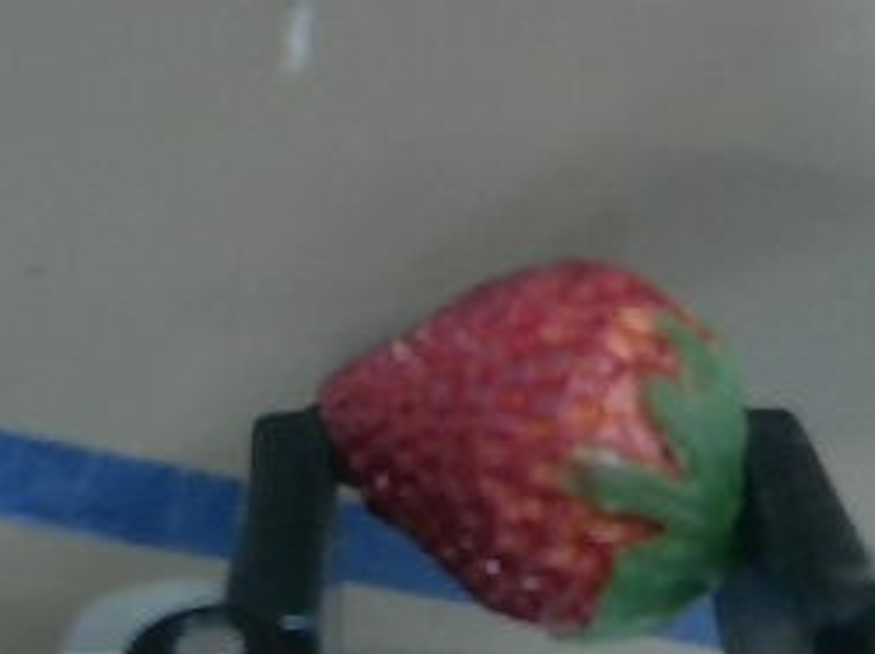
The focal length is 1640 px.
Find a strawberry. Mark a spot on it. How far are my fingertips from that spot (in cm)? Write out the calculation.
Where the fingertips would meet: at (534, 496), depth ≈ 15.9 cm
Strawberry: at (547, 435), depth ≈ 13.6 cm
Forward = object depth − fingertip depth = 13.6 − 15.9 = -2.3 cm
Right of the fingertips ≈ -0.1 cm
Down from the fingertips ≈ -1.1 cm
Total distance = √(forward² + right² + down²) = √((-2.3)² + (-0.1)² + (-1.1)²) = 2.6 cm
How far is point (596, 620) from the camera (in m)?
0.14
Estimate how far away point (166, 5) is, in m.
0.14
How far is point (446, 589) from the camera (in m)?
0.17
